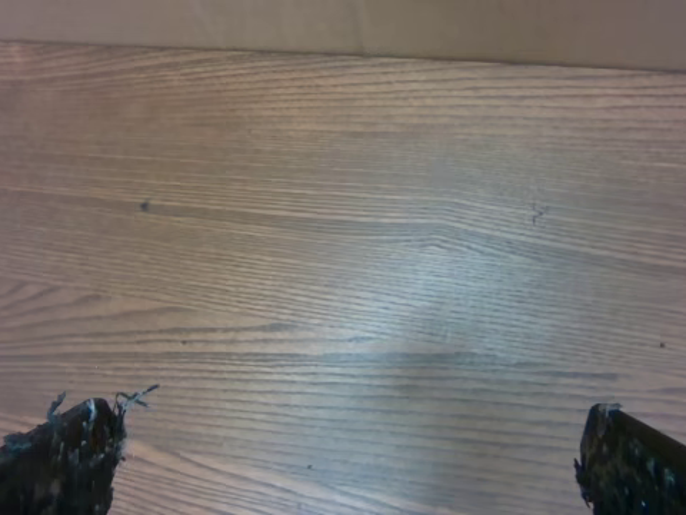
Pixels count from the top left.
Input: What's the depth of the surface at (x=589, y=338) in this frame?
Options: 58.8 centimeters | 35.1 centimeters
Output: 35.1 centimeters
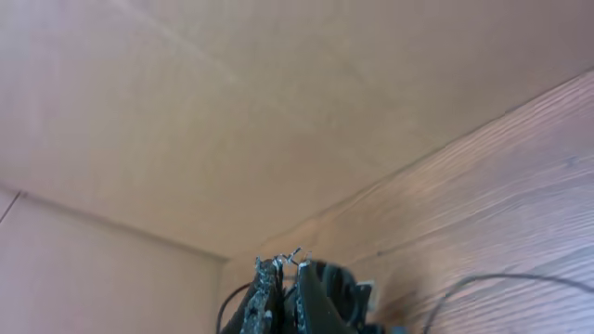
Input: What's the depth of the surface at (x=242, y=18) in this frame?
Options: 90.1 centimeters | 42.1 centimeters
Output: 42.1 centimeters
